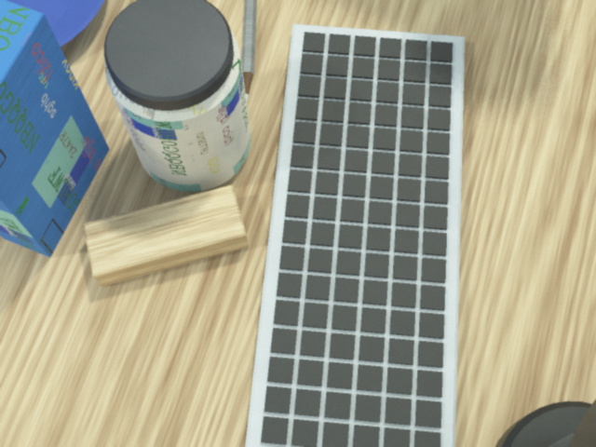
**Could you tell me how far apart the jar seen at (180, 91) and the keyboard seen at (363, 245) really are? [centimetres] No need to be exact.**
17

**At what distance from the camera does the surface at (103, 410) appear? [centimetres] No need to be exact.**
54

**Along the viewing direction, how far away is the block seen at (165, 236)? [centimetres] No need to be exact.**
56

